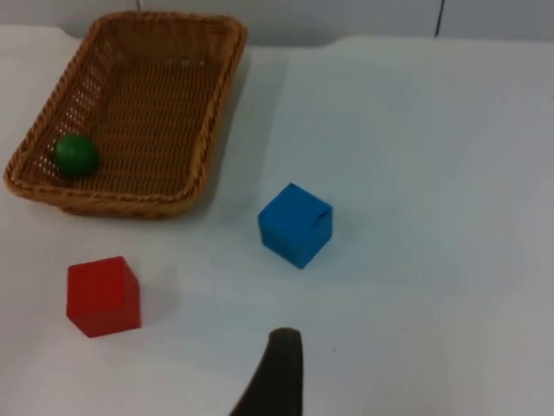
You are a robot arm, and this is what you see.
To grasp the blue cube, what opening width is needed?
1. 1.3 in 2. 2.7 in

2

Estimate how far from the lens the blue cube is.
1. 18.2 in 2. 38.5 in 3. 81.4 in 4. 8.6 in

1

